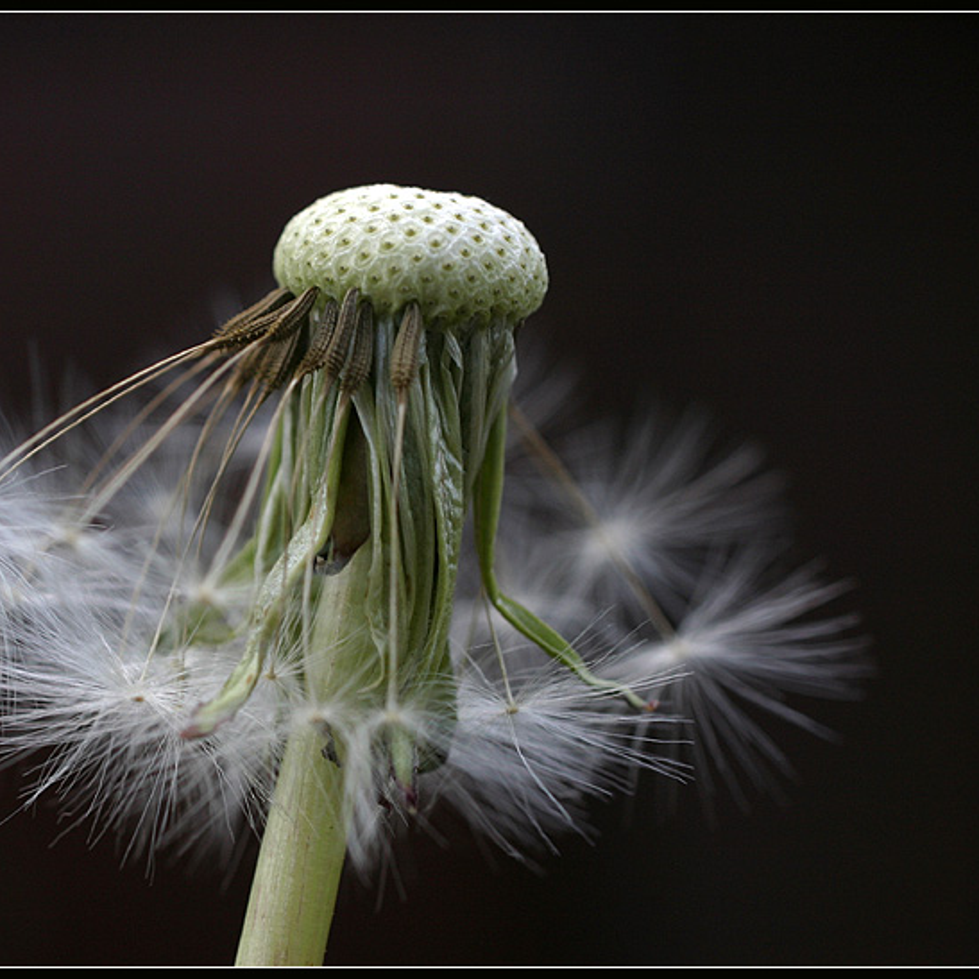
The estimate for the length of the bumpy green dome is 0.011 m.
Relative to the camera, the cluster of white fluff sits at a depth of 0.080 m.
